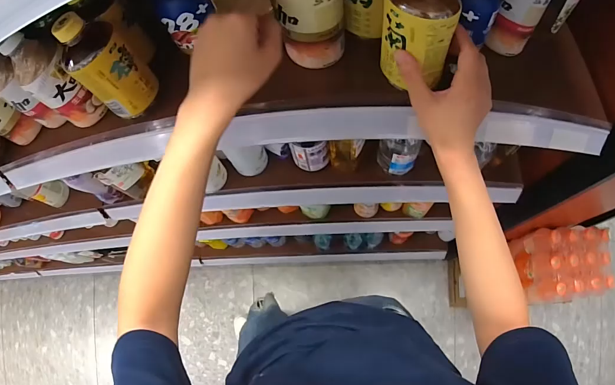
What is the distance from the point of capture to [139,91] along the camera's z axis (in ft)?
1.207

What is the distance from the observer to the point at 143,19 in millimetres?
386

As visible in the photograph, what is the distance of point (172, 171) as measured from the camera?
287mm

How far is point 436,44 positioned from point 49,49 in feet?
1.285

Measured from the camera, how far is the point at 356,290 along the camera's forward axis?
1.457 metres

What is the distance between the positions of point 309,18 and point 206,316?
1407 mm

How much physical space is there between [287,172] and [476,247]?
1.402ft

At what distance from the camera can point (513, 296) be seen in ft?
1.110

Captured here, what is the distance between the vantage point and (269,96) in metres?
0.396

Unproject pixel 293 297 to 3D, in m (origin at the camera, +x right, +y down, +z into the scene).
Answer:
(-0.053, 0.425, 1.430)

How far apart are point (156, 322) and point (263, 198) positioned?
65.4 centimetres

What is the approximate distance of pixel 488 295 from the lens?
33.8 centimetres

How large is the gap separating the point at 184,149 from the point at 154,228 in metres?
0.072

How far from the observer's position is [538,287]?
75.2 cm

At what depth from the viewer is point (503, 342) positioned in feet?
1.059

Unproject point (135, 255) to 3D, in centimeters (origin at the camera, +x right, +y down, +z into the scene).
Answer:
(-15.1, 5.1, 29.0)

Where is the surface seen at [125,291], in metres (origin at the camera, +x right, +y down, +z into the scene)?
(-0.164, 0.084, 0.287)
